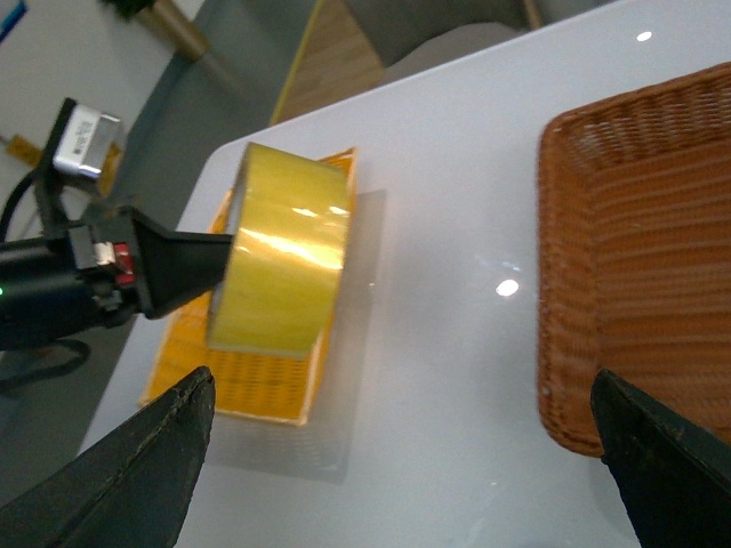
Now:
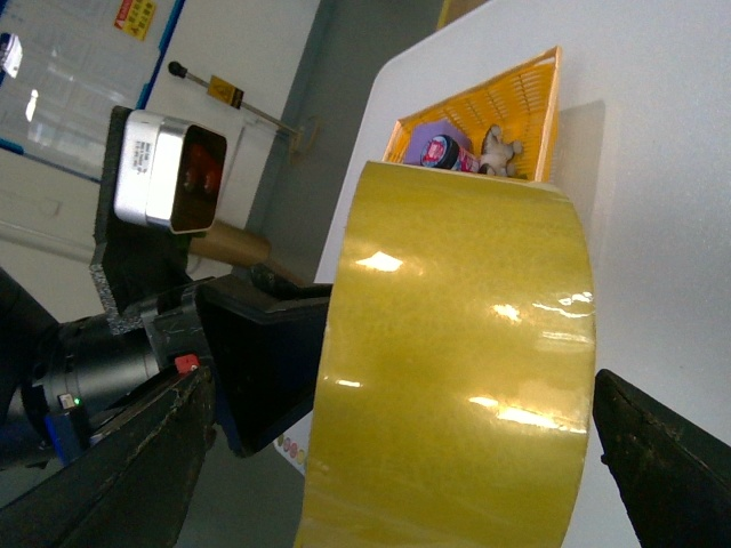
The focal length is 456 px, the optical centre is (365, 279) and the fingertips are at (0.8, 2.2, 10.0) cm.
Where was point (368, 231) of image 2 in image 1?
[259, 172]
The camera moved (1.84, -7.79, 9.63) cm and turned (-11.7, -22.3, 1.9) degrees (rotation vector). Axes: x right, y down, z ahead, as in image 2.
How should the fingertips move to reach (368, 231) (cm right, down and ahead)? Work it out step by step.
Same point in image 1: (259, 172)
Lens distortion: small
With the camera's turn undone = (259, 172) rotated by (11.7, 22.3, -1.9) degrees = (433, 70)
Shift in y = 70 − 231 = -161 px
Pixels from centre = 70 − 279 = -209 px
Depth = (focal length × move down − pixels from centre × move ahead) ÷ shift = (456 × (-7.79) − (-209) × 9.63) ÷ (-161) = (-3552.24 − (-2012.67)) ÷ (-161) = -1539.57 ÷ (-161) = 9.6 cm
Right of the camera = (x − centre x) × depth ÷ focal length = (368 − 365) × 9.6 ÷ 456 = 0.1 cm
Down from the camera = (y − centre y) × depth ÷ focal length = (231 − 279) × 9.6 ÷ 456 = -1.0 cm
From the fingertips = (right, down, depth) − fingertips = (0.1, -1.0, 9.6) − (0.8, 2.2, 10.0) = (-0.7, -3.2, -0.4) cm
Between the fingers? no
